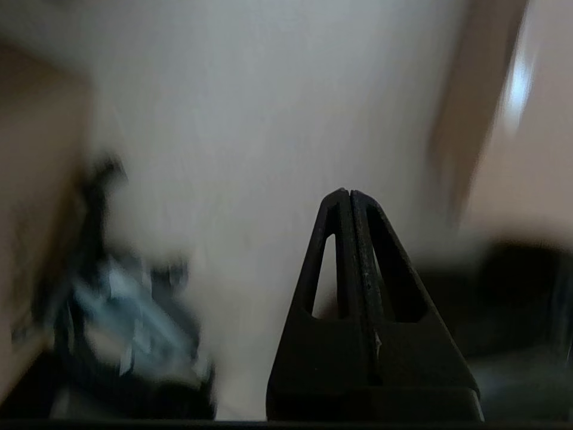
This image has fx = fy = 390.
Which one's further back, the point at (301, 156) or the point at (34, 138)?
The point at (301, 156).
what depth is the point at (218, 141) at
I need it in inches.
23.5 in.
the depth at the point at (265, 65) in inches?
21.3 in.
